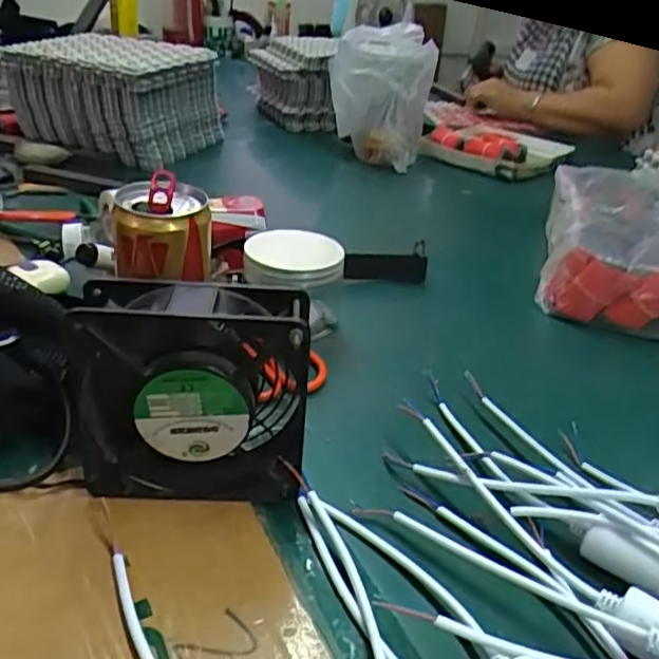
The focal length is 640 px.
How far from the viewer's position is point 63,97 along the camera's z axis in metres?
0.815

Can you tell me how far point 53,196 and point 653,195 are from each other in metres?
0.696

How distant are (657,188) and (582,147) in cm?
65.4

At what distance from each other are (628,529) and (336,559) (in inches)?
6.18

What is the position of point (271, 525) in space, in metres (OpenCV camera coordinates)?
(-0.032, 0.110, 0.361)

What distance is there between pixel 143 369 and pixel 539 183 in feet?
2.729

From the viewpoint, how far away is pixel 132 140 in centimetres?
84.1

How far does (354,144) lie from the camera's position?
41.79 inches

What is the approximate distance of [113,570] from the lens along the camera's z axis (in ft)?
1.051

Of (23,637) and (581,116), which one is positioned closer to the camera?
(23,637)

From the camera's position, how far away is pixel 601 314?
1.979 feet

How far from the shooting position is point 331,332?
561 millimetres

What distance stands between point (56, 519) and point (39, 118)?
2.332 feet

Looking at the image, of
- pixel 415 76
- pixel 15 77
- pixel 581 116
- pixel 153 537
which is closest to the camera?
pixel 153 537

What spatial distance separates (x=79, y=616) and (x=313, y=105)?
99.9 centimetres

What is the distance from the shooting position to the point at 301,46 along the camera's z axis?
3.828ft

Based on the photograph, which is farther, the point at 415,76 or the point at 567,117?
the point at 567,117

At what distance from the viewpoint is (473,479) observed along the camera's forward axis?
37.6 centimetres

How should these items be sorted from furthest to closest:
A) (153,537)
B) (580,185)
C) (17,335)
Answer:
(580,185), (17,335), (153,537)

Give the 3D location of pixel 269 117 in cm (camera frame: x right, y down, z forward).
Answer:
(-11.3, -40.3, 122.5)

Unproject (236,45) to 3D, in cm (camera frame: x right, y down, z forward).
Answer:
(-25.6, -77.8, 176.7)

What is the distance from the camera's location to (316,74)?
3.669 feet

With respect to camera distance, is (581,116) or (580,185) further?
(581,116)
